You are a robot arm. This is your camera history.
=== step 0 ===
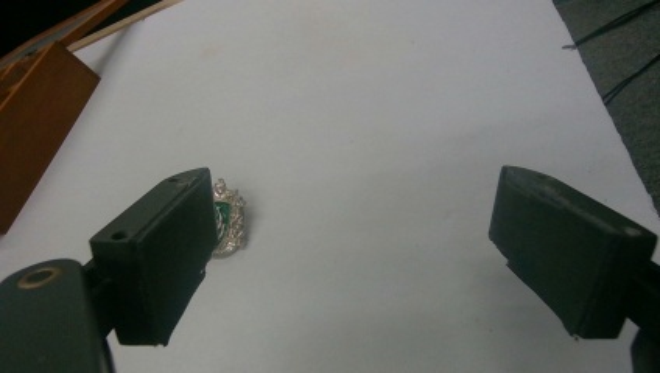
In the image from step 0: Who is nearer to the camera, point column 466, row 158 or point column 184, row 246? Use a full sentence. For point column 466, row 158 versus point column 184, row 246, closer to the camera is point column 184, row 246.
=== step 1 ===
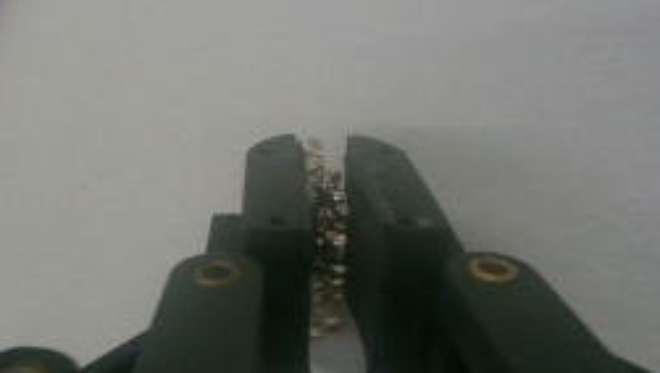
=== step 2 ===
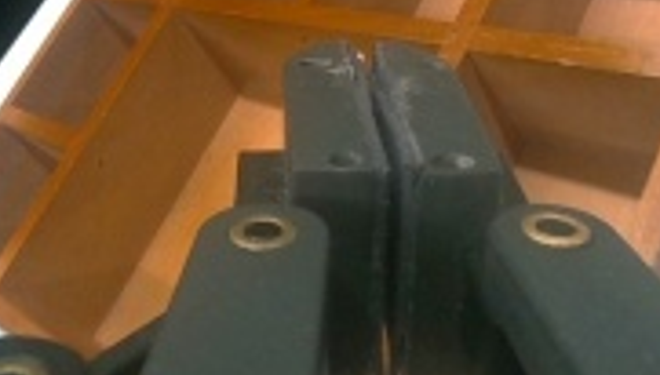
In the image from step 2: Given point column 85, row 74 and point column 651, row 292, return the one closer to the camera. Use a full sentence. Of point column 85, row 74 and point column 651, row 292, the camera is closer to point column 651, row 292.
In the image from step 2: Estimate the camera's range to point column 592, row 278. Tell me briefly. The depth of point column 592, row 278 is 0.071 m.
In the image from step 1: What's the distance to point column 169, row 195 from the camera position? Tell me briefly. The depth of point column 169, row 195 is 0.154 m.
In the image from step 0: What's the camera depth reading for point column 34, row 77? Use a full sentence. From where the picture was taken, point column 34, row 77 is about 0.318 m away.
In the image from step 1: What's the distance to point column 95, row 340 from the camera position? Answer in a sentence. The camera's distance to point column 95, row 340 comes out to 0.145 m.
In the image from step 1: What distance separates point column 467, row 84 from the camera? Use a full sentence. The z-distance from the camera to point column 467, row 84 is 0.128 m.
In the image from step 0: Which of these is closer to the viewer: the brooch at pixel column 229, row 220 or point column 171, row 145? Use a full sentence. Between the brooch at pixel column 229, row 220 and point column 171, row 145, the one more in the foreground is the brooch at pixel column 229, row 220.
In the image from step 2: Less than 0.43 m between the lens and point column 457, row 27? yes
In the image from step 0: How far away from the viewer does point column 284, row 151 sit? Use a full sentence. Looking through the camera, point column 284, row 151 is about 0.198 m away.
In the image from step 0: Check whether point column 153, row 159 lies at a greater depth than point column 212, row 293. yes
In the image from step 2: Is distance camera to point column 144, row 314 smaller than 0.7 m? yes
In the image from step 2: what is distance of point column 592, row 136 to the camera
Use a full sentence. Point column 592, row 136 lies at roughly 0.210 m from the camera.
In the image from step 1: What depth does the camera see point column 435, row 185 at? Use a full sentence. As far as I can tell, point column 435, row 185 is 0.121 m from the camera.
